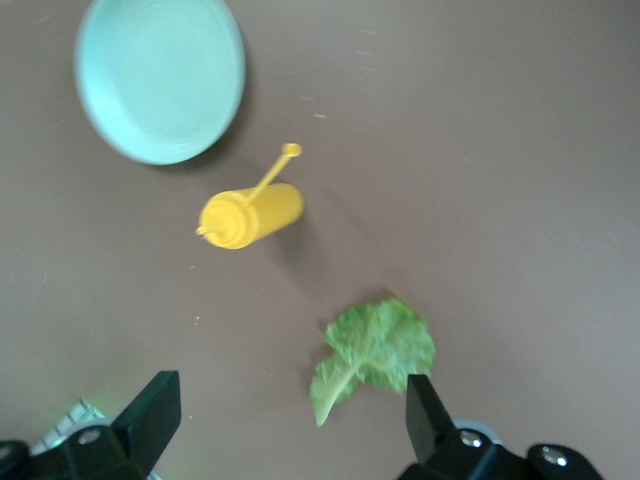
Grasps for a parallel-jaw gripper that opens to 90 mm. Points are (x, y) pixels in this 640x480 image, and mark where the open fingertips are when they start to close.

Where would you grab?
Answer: [[202, 193], [276, 236]]

